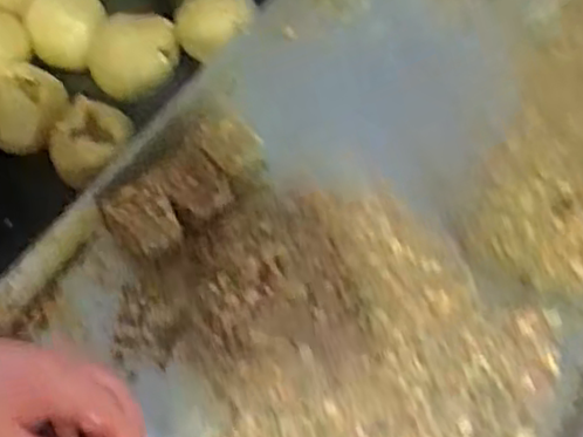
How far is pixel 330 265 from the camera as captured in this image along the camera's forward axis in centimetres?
59.8

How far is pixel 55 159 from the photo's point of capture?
0.645m

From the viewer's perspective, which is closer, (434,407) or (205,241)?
(434,407)

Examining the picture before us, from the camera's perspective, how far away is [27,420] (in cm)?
39.4

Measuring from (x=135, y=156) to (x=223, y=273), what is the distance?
0.130m

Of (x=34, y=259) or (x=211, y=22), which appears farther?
(x=211, y=22)

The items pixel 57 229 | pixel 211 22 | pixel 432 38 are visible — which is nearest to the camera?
pixel 57 229

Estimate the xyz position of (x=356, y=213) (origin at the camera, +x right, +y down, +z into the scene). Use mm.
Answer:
(48, -4, 613)

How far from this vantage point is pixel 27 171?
3.000 ft

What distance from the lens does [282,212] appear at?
1.999ft

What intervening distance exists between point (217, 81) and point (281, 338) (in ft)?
0.846

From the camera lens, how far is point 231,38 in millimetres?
700

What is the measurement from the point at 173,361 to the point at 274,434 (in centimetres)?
11.1

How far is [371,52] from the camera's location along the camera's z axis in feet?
2.645

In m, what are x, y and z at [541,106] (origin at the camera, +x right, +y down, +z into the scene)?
(0.202, -0.092, 0.678)

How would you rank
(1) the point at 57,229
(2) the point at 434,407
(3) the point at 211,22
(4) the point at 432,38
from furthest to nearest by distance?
(4) the point at 432,38 > (3) the point at 211,22 > (1) the point at 57,229 > (2) the point at 434,407

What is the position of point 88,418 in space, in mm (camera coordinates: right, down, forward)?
(-107, 106, 412)

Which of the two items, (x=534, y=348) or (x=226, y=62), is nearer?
(x=534, y=348)

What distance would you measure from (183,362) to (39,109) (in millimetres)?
252

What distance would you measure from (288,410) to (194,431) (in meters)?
0.091

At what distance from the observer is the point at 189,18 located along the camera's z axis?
0.705m

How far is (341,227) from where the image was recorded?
0.608m

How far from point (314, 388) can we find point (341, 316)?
0.189 feet
